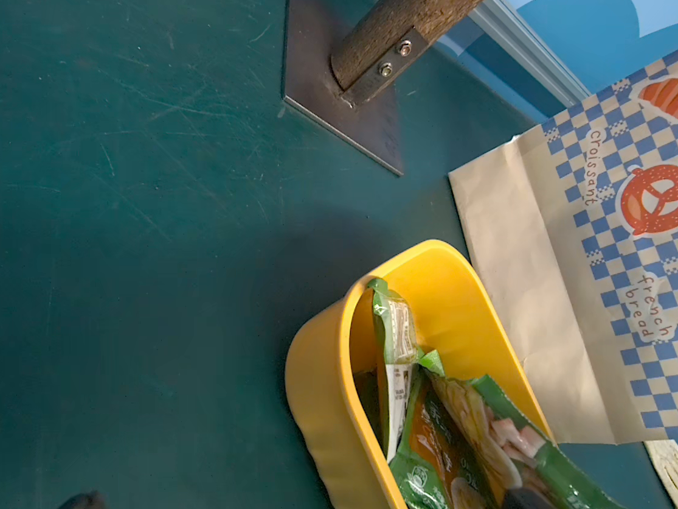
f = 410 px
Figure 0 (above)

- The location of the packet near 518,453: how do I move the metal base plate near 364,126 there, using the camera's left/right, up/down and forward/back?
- right by 2.2 inches / down by 7.7 inches / back by 5.8 inches
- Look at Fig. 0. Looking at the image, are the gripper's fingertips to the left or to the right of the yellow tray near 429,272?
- left
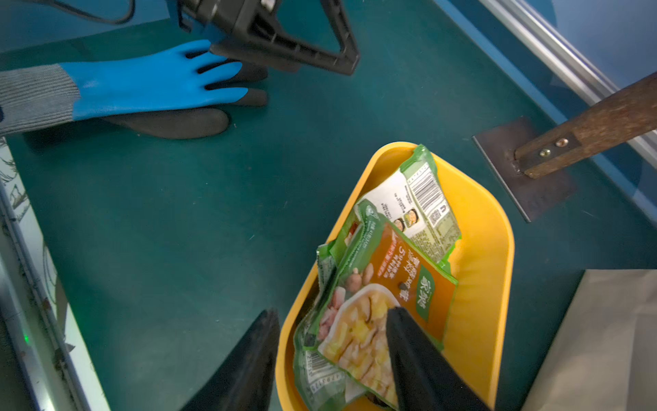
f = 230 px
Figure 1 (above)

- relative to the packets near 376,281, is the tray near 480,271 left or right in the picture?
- right
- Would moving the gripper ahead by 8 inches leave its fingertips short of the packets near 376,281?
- no
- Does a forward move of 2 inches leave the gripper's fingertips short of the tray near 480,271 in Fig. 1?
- yes
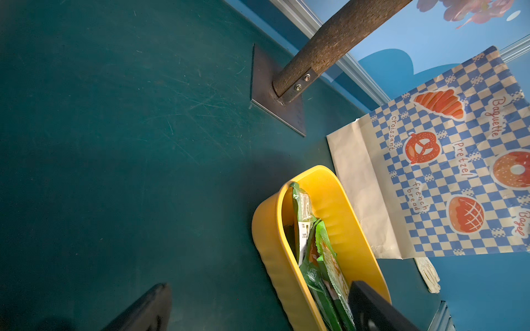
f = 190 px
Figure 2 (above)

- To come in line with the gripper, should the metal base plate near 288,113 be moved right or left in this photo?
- left
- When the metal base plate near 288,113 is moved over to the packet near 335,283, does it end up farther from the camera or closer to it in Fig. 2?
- closer
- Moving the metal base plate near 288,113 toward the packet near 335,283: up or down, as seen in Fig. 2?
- down
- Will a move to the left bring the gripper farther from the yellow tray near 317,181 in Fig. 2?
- yes
